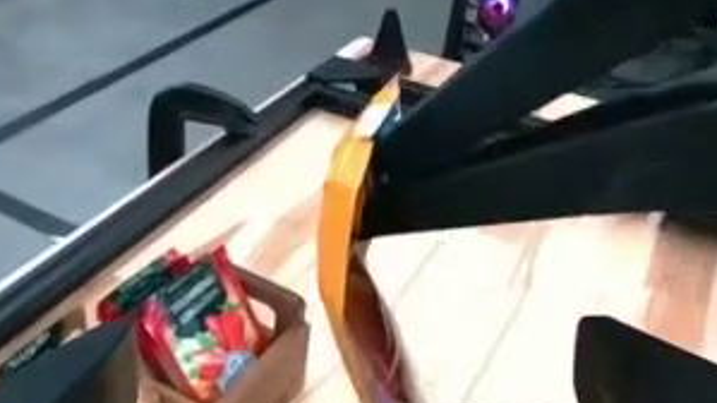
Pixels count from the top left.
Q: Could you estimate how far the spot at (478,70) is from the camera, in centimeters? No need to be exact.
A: Around 12 centimeters.
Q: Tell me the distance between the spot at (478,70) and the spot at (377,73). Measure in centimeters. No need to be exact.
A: I'd say 65 centimeters.
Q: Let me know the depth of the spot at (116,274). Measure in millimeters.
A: Around 501 millimeters.
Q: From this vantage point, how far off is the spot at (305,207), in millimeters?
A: I'd estimate 591 millimeters.
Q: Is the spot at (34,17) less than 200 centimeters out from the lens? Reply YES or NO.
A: NO
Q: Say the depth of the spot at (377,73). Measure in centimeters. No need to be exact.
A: It's 76 centimeters away.
